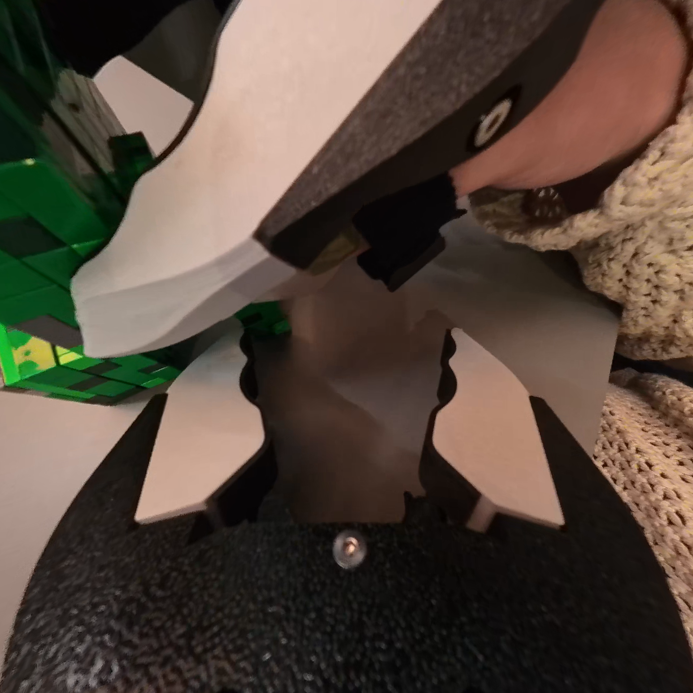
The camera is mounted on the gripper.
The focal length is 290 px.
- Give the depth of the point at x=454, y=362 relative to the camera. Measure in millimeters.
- The depth is 101 millimeters.
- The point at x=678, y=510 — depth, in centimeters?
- Looks like 14.2 centimeters.
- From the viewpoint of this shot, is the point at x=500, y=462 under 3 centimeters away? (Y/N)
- N.
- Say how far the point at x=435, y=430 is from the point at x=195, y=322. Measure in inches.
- Roughly 2.5 inches.
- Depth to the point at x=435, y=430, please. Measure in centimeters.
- Its depth is about 7.6 centimeters.
